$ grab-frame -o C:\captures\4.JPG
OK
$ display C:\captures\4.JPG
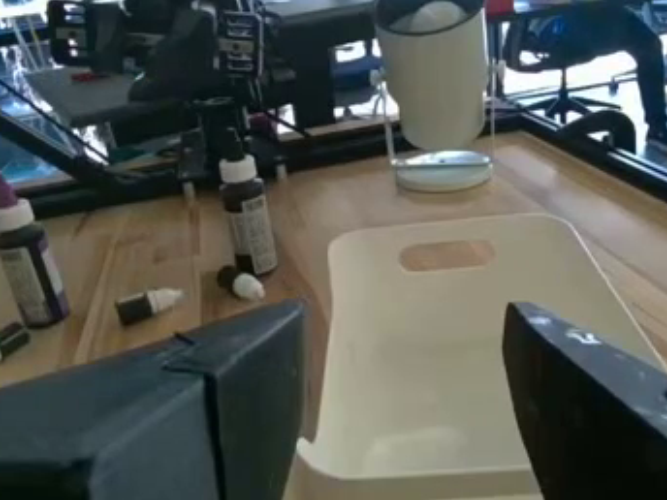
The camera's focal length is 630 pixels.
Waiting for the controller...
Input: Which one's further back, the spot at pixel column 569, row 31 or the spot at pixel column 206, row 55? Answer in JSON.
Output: {"value": "spot at pixel column 569, row 31"}
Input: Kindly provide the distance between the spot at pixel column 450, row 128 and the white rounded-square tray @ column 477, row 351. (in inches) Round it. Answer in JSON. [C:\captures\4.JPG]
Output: {"value_in": 12}
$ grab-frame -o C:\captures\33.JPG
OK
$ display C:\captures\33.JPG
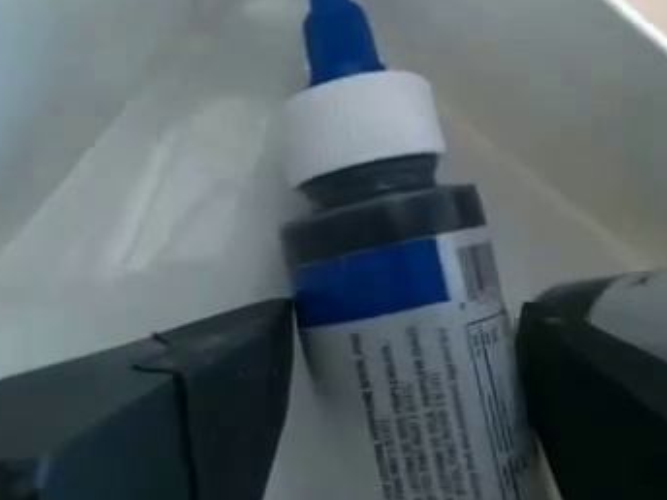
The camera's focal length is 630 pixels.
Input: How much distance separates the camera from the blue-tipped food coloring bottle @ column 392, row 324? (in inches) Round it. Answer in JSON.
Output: {"value_in": 4}
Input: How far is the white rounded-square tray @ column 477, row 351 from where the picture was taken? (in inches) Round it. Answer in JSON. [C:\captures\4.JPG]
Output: {"value_in": 15}
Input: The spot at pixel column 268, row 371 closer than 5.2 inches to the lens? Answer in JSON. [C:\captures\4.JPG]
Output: {"value": true}
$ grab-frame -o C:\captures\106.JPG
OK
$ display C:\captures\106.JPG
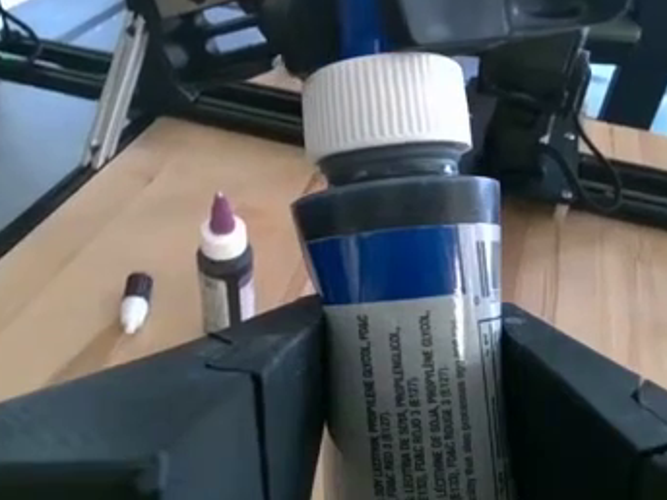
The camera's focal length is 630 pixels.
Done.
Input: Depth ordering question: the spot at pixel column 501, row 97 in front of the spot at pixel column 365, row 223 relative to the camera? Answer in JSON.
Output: {"value": false}
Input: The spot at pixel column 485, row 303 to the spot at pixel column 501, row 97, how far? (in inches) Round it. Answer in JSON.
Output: {"value_in": 20}
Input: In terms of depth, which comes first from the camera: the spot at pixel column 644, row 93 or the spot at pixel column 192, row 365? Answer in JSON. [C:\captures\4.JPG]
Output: {"value": "spot at pixel column 192, row 365"}
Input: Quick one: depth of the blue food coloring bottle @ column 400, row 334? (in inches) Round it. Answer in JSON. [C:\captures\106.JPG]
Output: {"value_in": 4}
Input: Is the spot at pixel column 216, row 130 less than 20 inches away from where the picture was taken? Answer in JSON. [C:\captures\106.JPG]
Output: {"value": false}
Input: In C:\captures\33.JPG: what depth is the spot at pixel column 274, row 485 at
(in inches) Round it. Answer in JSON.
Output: {"value_in": 4}
